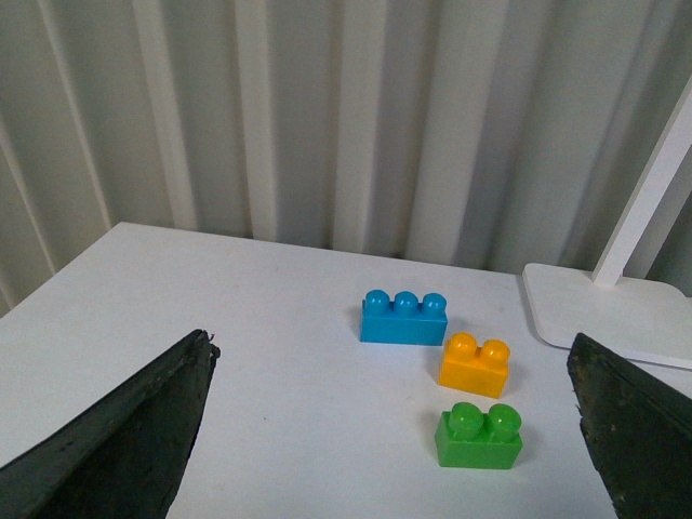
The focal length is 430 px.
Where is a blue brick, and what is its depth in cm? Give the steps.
Location: (402, 321)
Opposite edges: (362, 315), (446, 320)
Size in pixels = sqrt((446 - 362)^2 + (320 - 315)^2) = 84 px
Actual size ≈ 9.5 cm
Distance from the camera = focal length * actual size / size in pixels = 430 * 9.5 / 84 = 48.6 cm
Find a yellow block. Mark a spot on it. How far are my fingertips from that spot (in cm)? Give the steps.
Where the fingertips would meet: pixel (389, 344), depth ≈ 10.2 cm
Yellow block: pixel (477, 370), depth ≈ 43.3 cm
Ahead = object depth - fingertip depth = 43.3 - 10.2 = 33.1 cm
Right of the fingertips ≈ 12.2 cm
Down from the fingertips ≈ 8.7 cm
Total distance = sqrt(ahead^2 + right^2 + down^2) = sqrt(33.1^2 + 12.2^2 + 8.7^2) = 36.3 cm
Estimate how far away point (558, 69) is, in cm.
55.9
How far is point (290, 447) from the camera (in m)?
0.390
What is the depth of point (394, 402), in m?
0.437
